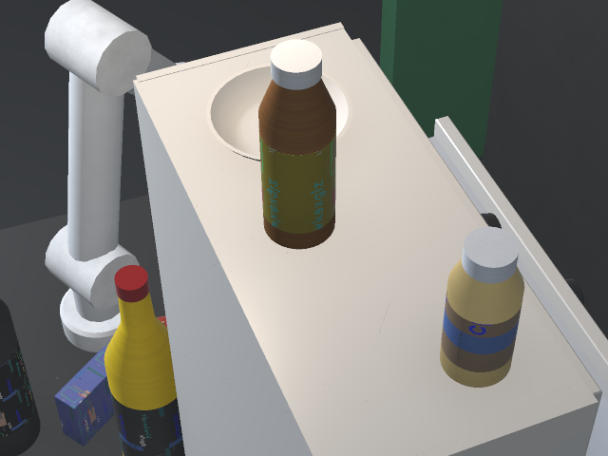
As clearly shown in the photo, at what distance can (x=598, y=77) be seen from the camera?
1423mm

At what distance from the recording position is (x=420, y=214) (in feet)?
2.820

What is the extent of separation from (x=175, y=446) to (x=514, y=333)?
0.638m

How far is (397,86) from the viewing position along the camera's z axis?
261.6cm

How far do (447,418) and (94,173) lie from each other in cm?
66.9

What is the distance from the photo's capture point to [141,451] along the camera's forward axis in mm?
1302

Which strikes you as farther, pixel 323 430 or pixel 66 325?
pixel 66 325

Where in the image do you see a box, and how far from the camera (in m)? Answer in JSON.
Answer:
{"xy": [85, 401], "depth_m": 1.358}

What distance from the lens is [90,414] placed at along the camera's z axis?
137.9 centimetres

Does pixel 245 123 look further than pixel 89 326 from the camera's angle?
No

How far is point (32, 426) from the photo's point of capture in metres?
1.385

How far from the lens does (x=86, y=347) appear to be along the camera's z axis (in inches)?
58.03

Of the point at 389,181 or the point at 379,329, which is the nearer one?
the point at 379,329

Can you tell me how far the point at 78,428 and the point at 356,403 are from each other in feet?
2.234

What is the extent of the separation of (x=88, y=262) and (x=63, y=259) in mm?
35

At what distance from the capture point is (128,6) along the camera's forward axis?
323.3cm

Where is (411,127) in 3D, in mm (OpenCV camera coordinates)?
(77, -72, 930)

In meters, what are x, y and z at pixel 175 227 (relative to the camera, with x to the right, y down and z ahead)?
(-0.095, 0.000, 0.963)
